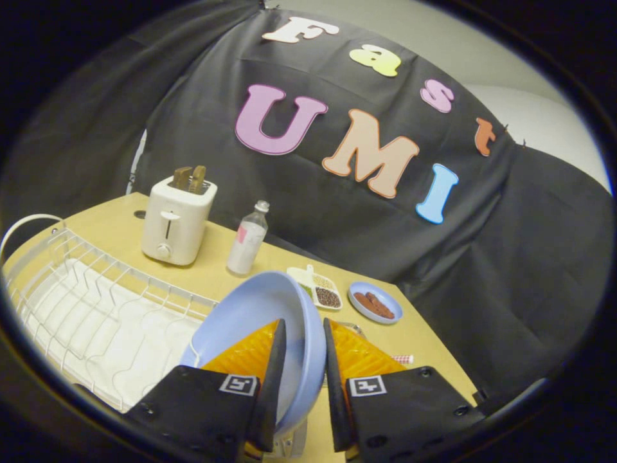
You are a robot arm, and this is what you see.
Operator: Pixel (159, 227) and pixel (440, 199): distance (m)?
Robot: The distance of pixel (159, 227) from pixel (440, 199) is about 1.01 m.
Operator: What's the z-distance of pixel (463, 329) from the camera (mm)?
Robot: Pixel (463, 329) sits 714 mm from the camera.
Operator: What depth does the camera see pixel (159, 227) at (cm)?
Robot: Seen from the camera, pixel (159, 227) lies at a depth of 33 cm.
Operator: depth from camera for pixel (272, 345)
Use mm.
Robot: Pixel (272, 345) is at a depth of 98 mm.
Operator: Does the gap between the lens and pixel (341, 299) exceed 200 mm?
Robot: yes
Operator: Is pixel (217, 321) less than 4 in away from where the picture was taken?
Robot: no
